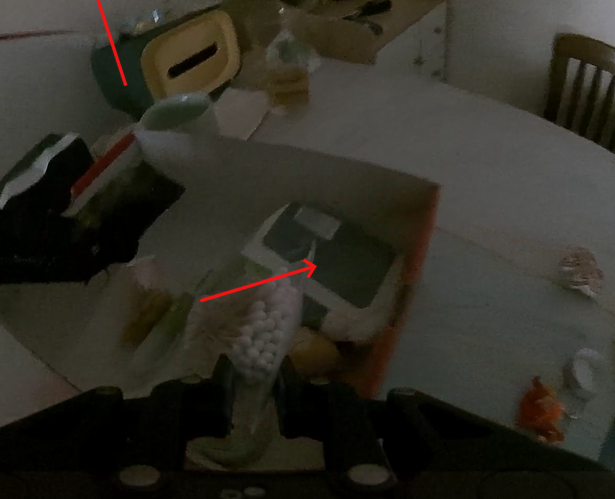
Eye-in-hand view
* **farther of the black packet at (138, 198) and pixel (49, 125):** Pixel (49, 125)
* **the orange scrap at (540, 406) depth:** 9.2 inches
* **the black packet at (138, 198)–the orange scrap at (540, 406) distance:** 12.1 inches
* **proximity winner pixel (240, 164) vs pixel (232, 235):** Pixel (240, 164)
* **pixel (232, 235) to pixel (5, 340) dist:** 10.7 inches
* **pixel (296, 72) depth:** 19.1 inches
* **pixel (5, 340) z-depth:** 12.3 inches
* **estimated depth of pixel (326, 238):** 11.6 inches
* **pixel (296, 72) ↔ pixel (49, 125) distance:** 14.3 inches
